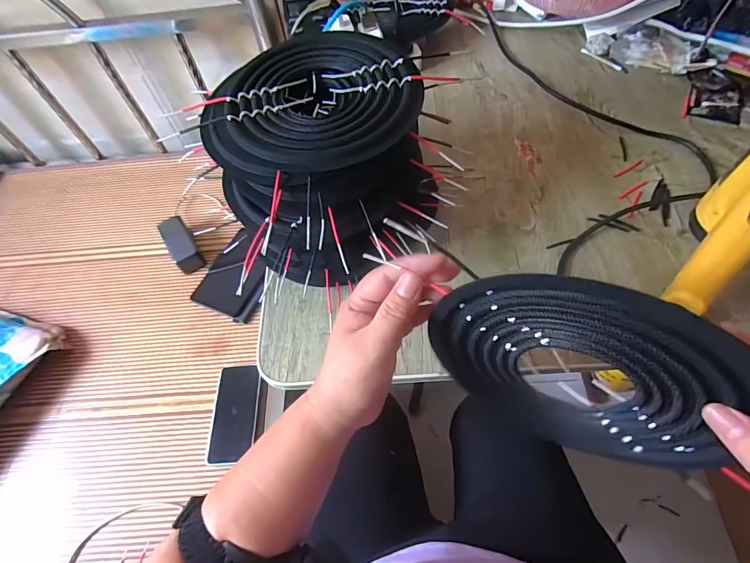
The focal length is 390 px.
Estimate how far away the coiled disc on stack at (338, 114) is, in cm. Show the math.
Edges: (200, 118), (424, 88)
Physical size ≈ 19.9 cm
Size in pixels = √((424 - 200)² + (118 - 88)²) = 226 px
Distance = focal length × physical size / size in pixels = 390 × 19.9 / 226 = 34.3 cm
